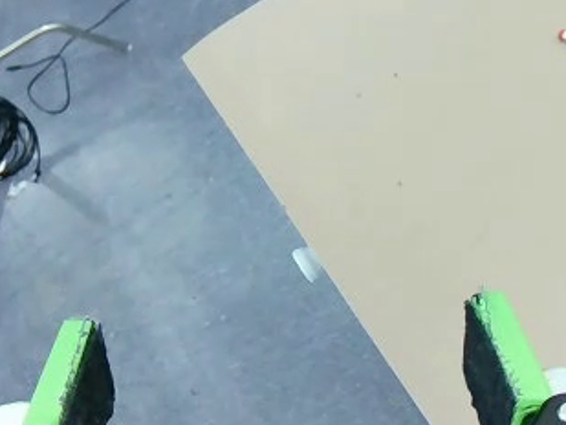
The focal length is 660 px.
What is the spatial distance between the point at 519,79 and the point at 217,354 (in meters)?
1.069

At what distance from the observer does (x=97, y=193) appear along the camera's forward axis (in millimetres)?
1662

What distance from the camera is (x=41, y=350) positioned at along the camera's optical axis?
1.522 metres

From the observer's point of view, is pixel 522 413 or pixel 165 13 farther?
pixel 165 13

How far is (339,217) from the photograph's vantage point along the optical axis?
47.0 cm

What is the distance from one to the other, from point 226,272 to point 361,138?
102.7 cm

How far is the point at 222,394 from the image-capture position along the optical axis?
4.486 feet

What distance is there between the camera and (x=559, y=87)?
0.462 metres

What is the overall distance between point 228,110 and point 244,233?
988 mm

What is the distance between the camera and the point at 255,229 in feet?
4.942

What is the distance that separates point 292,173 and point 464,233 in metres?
0.135

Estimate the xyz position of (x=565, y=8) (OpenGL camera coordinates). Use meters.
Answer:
(0.230, 0.160, -0.486)

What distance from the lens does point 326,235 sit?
46.7 cm

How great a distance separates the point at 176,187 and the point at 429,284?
1230mm

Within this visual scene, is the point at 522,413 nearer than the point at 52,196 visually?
Yes

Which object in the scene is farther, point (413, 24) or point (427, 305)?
point (413, 24)

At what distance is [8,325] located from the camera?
5.183 ft

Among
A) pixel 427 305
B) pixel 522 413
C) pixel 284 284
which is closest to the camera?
pixel 522 413

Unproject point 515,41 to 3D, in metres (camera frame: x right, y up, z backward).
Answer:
(0.183, 0.130, -0.487)

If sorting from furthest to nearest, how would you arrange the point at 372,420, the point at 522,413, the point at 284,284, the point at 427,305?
the point at 284,284 > the point at 372,420 > the point at 427,305 > the point at 522,413

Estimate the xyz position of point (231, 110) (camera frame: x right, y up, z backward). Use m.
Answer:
(-0.041, 0.082, -0.530)

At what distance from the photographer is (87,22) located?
6.340 feet

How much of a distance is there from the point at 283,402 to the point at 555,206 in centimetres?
99.8
